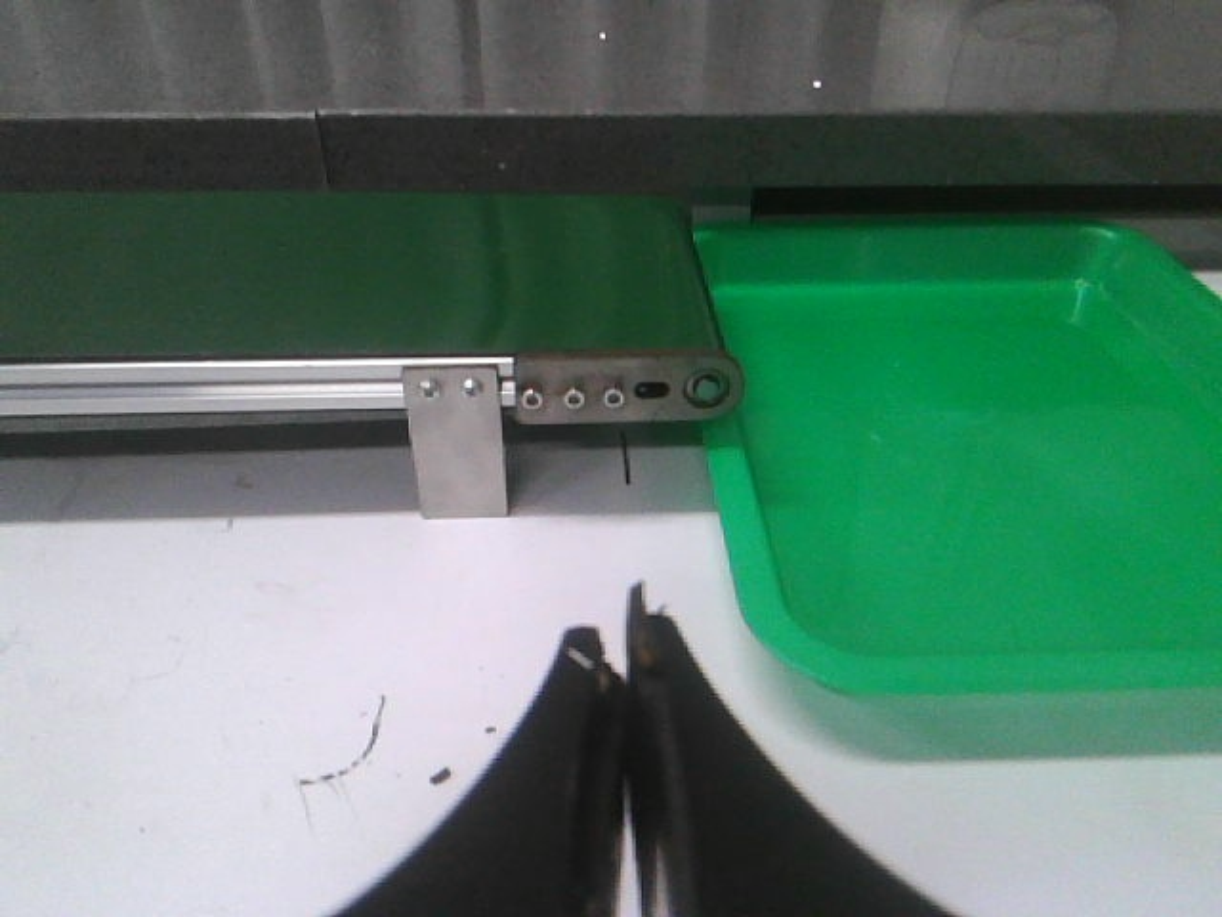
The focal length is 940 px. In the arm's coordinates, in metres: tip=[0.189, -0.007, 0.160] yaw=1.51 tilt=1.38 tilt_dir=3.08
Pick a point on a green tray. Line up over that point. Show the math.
Green tray: pixel (965, 463)
Where the gripper would land: below the image
Gap right in the image ≈ 0.144 m
Gap up in the image ≈ 0.251 m
Image right, in the arm's axes = (cos(yaw), sin(yaw)) = (cos(1.51), sin(1.51)) = (0.061, 0.998)
Image up, in the arm's axes = (-sin(yaw), cos(yaw)) = (-0.998, 0.061)
Move = gap right × image right + gap up × image up = 0.144 × (0.061, 0.998) + 0.251 × (-0.998, 0.061) = (-0.242, 0.159) m
Target = tip + move = (0.189, -0.007) + (-0.242, 0.159) = (-0.053, 0.152) m
Distance to move = √((-0.242)² + 0.159²) = 0.290 m
Lined up before the move (within 0.02 m)? 0.290 ≥ 0.02, so no
